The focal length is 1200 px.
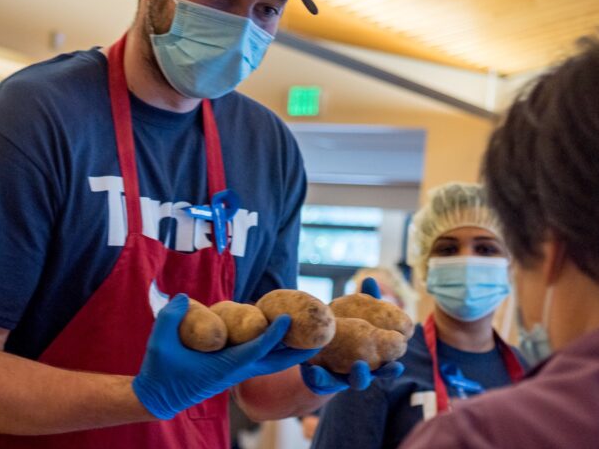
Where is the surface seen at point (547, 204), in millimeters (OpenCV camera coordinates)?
(216, -17, 1042)

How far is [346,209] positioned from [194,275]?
1126cm

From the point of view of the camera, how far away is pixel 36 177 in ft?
5.19

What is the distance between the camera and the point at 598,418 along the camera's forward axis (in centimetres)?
94

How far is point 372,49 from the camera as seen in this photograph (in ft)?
26.6

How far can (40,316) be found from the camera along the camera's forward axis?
1635mm

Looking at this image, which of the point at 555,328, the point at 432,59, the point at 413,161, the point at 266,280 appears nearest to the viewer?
the point at 555,328

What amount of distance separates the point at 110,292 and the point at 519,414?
0.81 metres

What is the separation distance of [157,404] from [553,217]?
61 cm

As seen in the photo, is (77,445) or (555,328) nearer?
(555,328)

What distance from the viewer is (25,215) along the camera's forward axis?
61.6 inches

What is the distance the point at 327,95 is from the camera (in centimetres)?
889

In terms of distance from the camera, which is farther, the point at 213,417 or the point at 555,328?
the point at 213,417

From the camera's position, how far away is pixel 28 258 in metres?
1.57

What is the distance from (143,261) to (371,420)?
102 cm

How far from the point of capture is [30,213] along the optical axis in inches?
61.8

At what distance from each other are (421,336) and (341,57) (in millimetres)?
3420

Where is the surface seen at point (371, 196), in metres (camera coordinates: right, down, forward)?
(0.76, -0.29, 12.59)

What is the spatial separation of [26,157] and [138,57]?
1.02 feet

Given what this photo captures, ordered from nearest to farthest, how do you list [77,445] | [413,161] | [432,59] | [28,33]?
[77,445]
[28,33]
[432,59]
[413,161]

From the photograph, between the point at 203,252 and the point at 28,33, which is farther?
the point at 28,33

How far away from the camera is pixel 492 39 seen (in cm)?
778

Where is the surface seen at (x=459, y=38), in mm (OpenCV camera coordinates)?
(1042, -1212, 7789)
